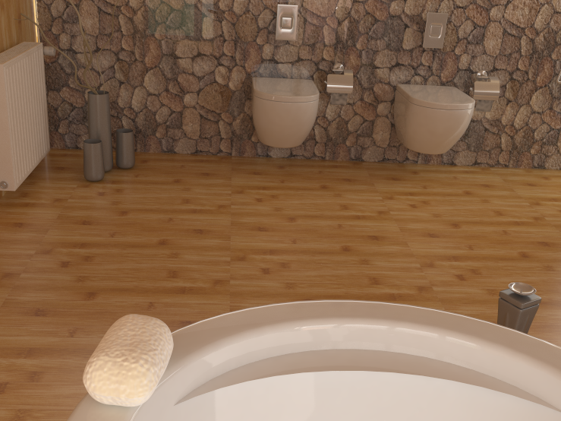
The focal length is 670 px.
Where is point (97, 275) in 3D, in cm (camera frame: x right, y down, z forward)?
(-74, 26, 268)

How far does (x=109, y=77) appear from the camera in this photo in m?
4.03

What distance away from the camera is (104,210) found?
331 centimetres

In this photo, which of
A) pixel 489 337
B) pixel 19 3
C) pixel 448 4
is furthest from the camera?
pixel 448 4

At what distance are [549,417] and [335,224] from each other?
2.31 metres

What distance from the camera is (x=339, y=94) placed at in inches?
158

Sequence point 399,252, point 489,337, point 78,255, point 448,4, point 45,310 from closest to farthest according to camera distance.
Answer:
point 489,337, point 45,310, point 78,255, point 399,252, point 448,4

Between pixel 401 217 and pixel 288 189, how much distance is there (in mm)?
664

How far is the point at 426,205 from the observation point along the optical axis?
3684 millimetres

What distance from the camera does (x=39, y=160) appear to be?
361cm

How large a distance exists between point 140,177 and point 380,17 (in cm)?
168

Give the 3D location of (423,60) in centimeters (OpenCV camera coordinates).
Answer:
(86, -90, 412)

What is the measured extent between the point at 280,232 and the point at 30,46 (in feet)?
5.31

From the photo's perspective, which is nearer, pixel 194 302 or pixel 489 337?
pixel 489 337

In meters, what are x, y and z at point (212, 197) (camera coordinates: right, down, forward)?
(-0.37, -0.07, 3.59)

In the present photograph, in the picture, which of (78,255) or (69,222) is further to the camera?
(69,222)

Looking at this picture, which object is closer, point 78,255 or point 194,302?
point 194,302

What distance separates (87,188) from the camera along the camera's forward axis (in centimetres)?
359

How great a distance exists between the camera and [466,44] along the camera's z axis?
4.10 m

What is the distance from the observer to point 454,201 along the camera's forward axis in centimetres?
377

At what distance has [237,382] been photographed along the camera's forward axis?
1.05 m

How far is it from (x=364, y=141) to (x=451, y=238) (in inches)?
46.7

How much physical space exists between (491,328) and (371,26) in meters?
3.15
